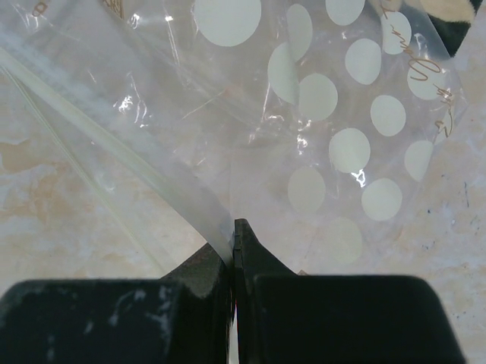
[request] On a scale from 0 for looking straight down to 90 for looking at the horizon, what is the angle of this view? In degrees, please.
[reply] 4°
